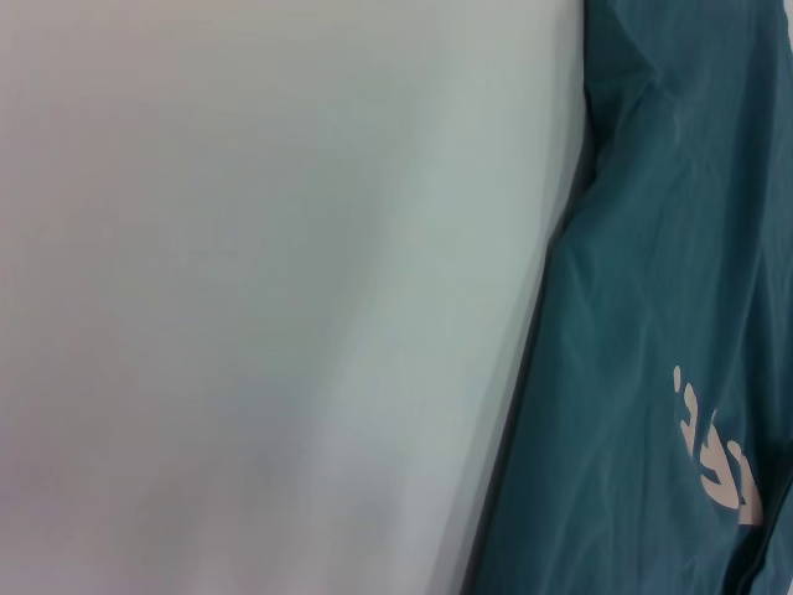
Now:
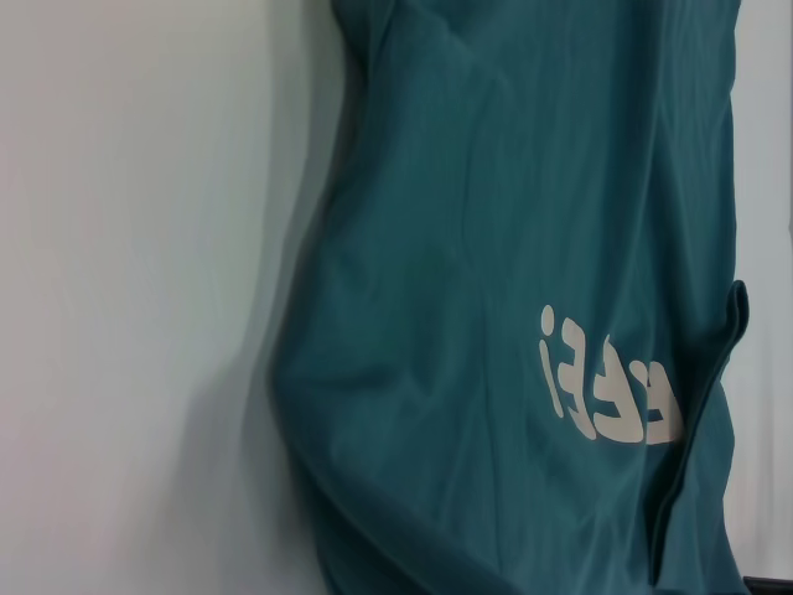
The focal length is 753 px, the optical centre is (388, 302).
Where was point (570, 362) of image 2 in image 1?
[687, 423]
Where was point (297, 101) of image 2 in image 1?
[564, 144]
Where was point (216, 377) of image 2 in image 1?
[507, 320]
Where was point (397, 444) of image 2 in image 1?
[600, 420]
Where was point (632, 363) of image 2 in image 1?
[730, 443]
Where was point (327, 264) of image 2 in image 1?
[573, 264]
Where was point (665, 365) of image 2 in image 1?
[749, 458]
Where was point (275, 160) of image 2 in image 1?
[550, 180]
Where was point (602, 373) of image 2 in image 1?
[706, 444]
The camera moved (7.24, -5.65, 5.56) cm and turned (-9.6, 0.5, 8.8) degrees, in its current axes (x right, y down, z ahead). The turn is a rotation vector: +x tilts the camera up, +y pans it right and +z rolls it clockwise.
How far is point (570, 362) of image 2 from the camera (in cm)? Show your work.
In image 1: (687, 423)
Lens distortion: small
Without the rotation = (687, 423) rotated by (9.6, -0.5, -8.8) degrees = (682, 250)
Shift in x = 682 − 570 = 112 px
Pixels from centre = 682 − 388 = 294 px
Depth = (focal length × move right − pixels from centre × move ahead) ÷ shift = (753 × 7.24 − 294 × 5.56) ÷ 112 = (5451.72 − 1634.64) ÷ 112 = 3817.08 ÷ 112 = 34.1 cm
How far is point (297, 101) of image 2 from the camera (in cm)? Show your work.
In image 1: (564, 144)
Lens distortion: small
Without the rotation = (564, 144) rotated by (9.6, -0.5, -8.8) degrees = (529, -20)
Shift in x = 529 − 297 = 232 px
Pixels from centre = 529 − 388 = 141 px
Depth = (focal length × move right − pixels from centre × move ahead) ÷ shift = (753 × 7.24 − 141 × 5.56) ÷ 232 = (5451.72 − 783.96) ÷ 232 = 4667.76 ÷ 232 = 20.1 cm
